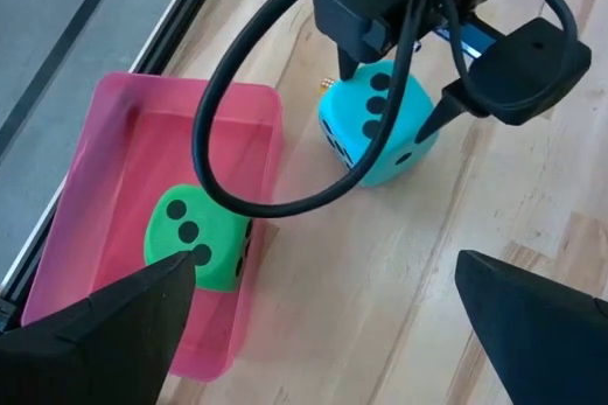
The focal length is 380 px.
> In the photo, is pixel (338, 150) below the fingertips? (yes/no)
no
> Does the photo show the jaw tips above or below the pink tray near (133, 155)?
below
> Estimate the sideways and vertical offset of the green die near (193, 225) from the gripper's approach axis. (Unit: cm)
9.1 cm left and 6.8 cm down
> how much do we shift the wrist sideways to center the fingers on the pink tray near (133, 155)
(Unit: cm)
18.8 cm left
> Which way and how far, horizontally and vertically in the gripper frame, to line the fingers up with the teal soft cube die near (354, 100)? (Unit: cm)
3.9 cm right and 2.4 cm up
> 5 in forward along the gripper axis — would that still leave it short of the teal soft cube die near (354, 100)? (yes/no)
yes
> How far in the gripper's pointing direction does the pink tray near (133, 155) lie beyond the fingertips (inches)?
12.2 in
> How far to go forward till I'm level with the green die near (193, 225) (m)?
0.180 m
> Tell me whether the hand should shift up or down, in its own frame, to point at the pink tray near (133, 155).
down
